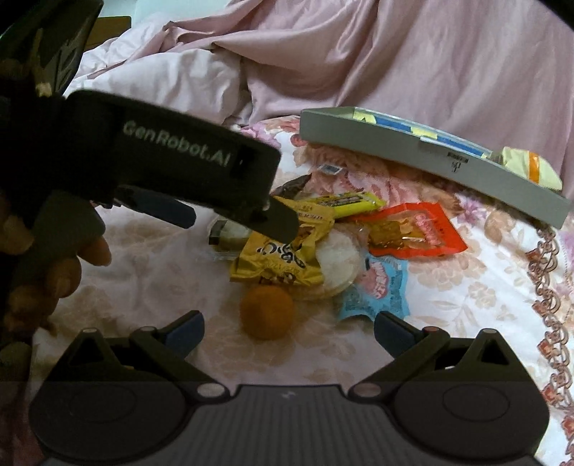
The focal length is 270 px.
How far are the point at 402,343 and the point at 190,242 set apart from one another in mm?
197

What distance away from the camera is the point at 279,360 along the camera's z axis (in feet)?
0.52

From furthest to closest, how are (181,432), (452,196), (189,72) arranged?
(189,72) → (452,196) → (181,432)

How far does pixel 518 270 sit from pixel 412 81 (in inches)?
18.67

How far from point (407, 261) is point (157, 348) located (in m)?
0.22

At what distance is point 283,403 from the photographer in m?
0.05

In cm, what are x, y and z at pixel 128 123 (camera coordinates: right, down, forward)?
(-4.7, -3.7, 6.1)

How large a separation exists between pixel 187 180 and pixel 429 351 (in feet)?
0.31

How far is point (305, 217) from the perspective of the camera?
21.9cm

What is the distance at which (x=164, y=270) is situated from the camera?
7.94 inches

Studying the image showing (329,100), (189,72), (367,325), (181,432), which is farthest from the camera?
(329,100)

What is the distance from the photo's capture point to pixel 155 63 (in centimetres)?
28.1

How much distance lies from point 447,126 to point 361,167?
0.34m

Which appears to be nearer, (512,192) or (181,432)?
(181,432)

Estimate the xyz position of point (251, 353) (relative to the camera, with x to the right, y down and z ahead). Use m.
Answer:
(-0.024, 0.066, 0.159)

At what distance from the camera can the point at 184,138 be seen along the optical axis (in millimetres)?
70

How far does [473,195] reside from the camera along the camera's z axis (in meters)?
0.25

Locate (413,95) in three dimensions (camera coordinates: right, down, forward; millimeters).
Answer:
(278, -347, 477)

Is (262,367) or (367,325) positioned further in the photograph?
(367,325)

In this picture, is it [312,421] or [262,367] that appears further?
[262,367]

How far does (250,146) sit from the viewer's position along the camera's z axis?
0.256 ft

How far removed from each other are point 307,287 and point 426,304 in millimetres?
105

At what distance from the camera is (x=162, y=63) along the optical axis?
288 mm
